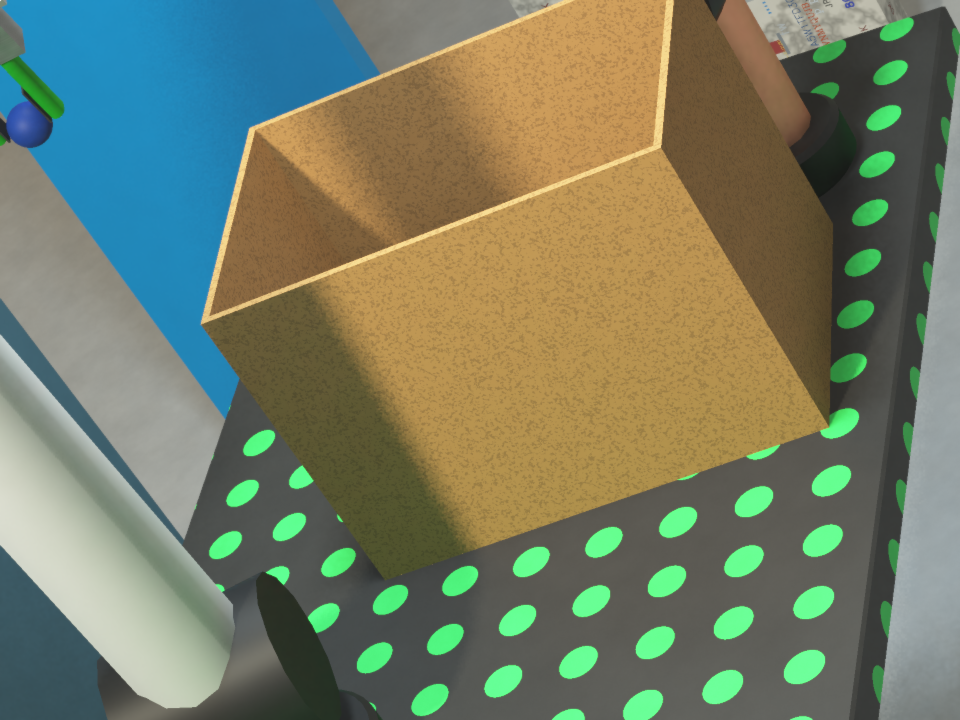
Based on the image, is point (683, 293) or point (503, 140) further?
point (503, 140)

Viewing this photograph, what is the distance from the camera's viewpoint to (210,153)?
3710mm

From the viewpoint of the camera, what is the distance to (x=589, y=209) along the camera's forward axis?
75.76 inches

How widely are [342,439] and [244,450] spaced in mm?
274

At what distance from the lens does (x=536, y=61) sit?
2.100 metres

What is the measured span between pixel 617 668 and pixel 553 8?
1.349 ft

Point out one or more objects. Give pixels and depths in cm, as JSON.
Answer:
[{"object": "ball", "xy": [28, 126], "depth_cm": 209.4}]

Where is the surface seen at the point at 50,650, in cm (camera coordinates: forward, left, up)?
(256.6, 32.1, -21.7)

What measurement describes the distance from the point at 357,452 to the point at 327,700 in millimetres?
187

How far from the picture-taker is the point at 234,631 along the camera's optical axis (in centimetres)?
188.6

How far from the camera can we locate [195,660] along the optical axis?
1866 mm

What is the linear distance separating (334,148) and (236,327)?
198 mm

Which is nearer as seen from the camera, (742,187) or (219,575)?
(742,187)

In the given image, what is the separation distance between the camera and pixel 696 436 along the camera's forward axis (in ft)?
6.630

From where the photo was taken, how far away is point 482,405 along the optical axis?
2021mm

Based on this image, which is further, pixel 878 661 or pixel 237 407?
pixel 237 407

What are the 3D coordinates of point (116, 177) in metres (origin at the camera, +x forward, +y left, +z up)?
(3.756, 0.398, 0.200)

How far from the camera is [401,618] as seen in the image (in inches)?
81.79
